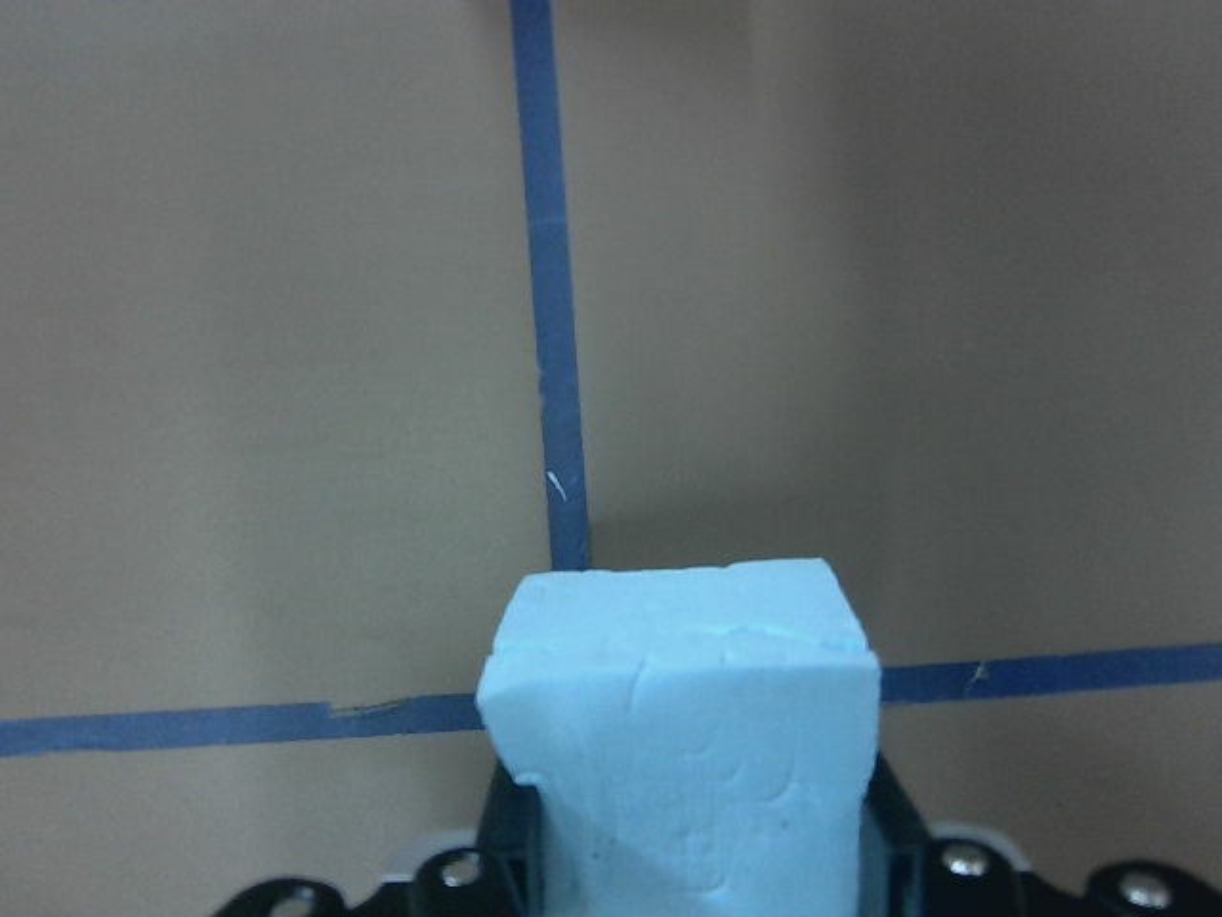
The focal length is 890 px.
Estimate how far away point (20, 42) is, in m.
0.216
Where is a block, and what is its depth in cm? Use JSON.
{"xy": [684, 711], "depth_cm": 13.1}
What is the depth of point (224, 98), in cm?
21.6
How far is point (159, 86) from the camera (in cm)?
21.6
